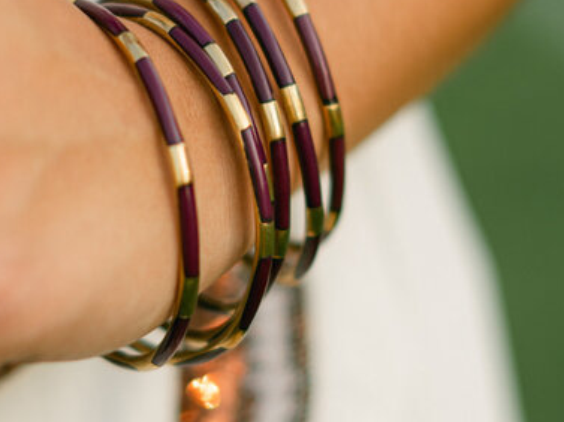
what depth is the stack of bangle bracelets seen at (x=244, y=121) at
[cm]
~39.5 cm

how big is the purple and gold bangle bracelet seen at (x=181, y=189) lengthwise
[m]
~0.059 m

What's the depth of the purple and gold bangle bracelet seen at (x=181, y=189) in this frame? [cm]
~37.9 cm

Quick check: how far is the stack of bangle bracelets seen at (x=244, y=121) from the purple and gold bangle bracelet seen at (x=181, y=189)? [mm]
~22 mm

